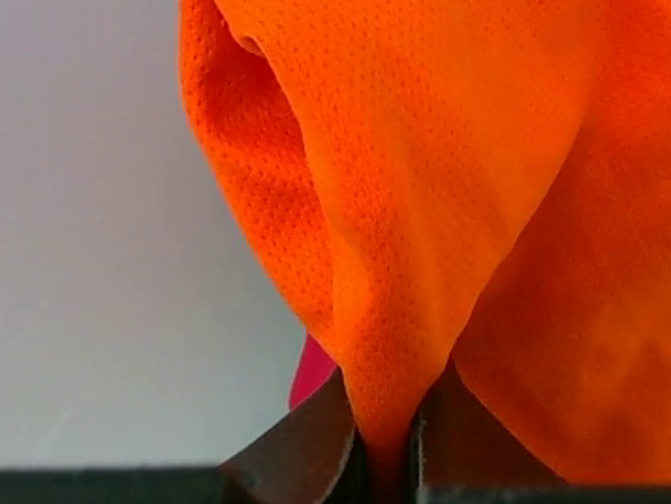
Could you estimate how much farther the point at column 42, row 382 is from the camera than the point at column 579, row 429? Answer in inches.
6.8 inches

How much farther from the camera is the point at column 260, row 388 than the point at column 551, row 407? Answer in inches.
9.8 inches

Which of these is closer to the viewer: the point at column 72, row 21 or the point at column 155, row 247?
the point at column 72, row 21

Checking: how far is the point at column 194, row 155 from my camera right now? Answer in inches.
13.5 inches

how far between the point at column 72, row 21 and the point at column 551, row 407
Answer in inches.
9.4 inches

